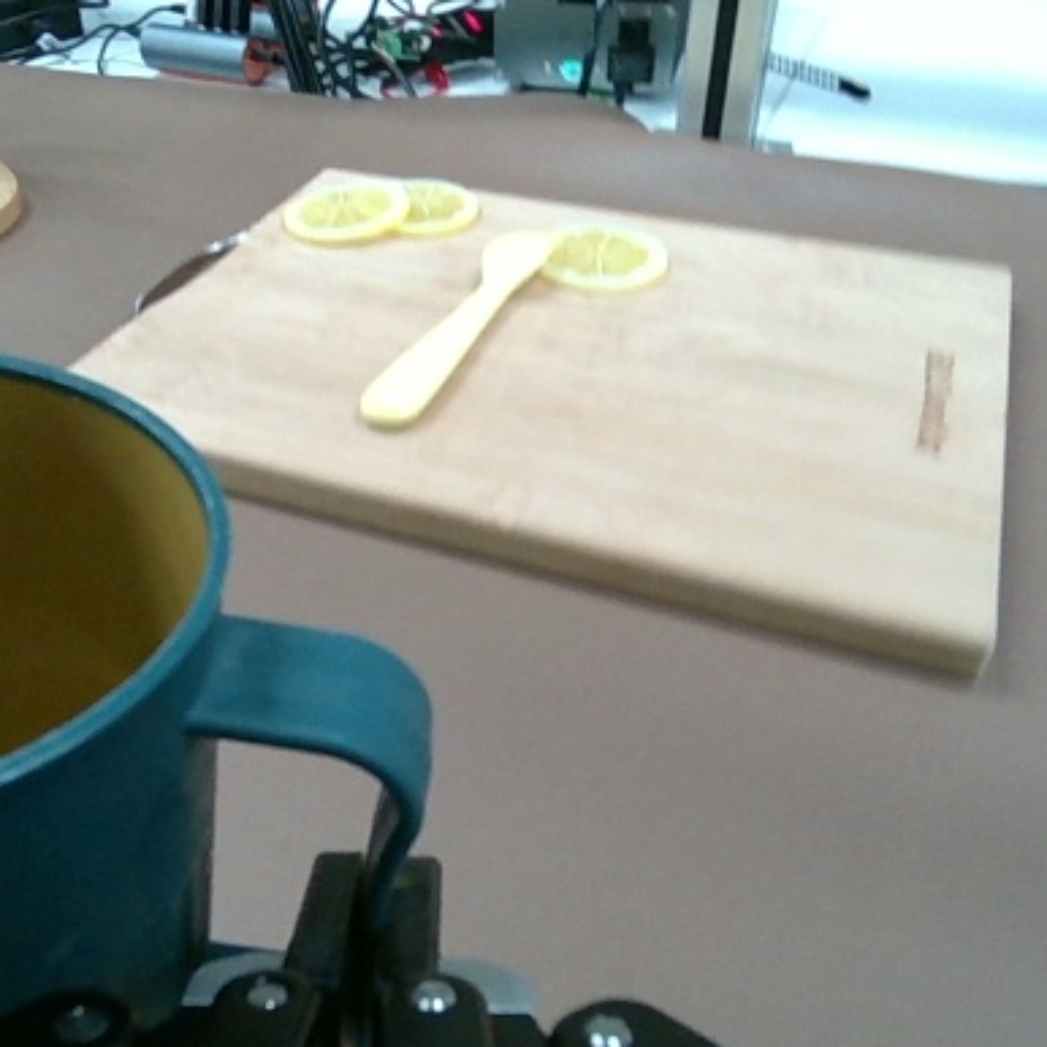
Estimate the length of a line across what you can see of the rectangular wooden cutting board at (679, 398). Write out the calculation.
True size ~ 32.0 cm
Endpoints: (197, 282), (1001, 476)
Size in pixels = sqrt((1001 - 197)**2 + (476 - 282)**2) = 827 px
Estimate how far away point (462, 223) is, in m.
0.485
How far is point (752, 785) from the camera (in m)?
0.270
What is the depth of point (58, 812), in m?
0.093
